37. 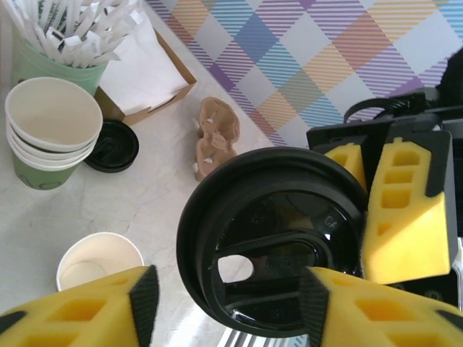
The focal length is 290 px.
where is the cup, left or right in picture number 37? left
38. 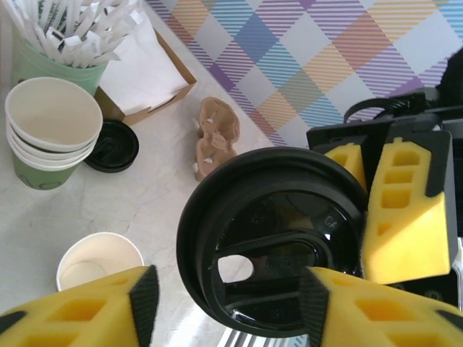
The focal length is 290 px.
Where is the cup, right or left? left
